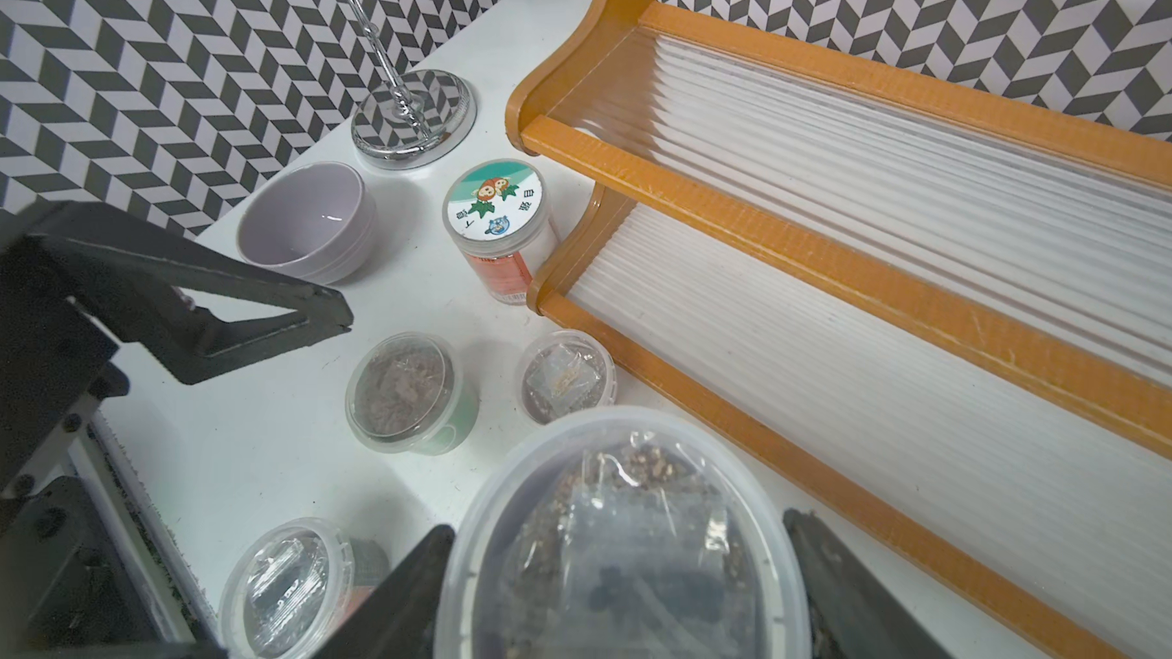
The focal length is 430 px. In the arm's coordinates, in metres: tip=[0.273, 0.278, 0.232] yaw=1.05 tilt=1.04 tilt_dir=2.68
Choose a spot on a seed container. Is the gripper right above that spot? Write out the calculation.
Seed container: at (624, 542)
Going straight down, the gripper lands at: (612, 536)
Gap right in the picture ≈ 0.003 m
Gap up in the picture ≈ -0.002 m
Picture right, in the arm's axes = (cos(yaw), sin(yaw)) = (cos(1.05), sin(1.05)) = (0.498, 0.867)
Picture up, in the arm's axes = (-sin(yaw), cos(yaw)) = (-0.867, 0.498)
Move = gap right * picture right + gap up * picture up = 0.003 * (0.498, 0.867) + (-0.002) * (-0.867, 0.498) = (0.003, 0.002) m
Target = tip + move = (0.273, 0.278) + (0.003, 0.002) = (0.276, 0.280) m
Distance to move = sqrt(0.003^2 + 0.002^2) = 0.004 m
Lined up (within 0.02 m)? 0.004 < 0.02, so yes
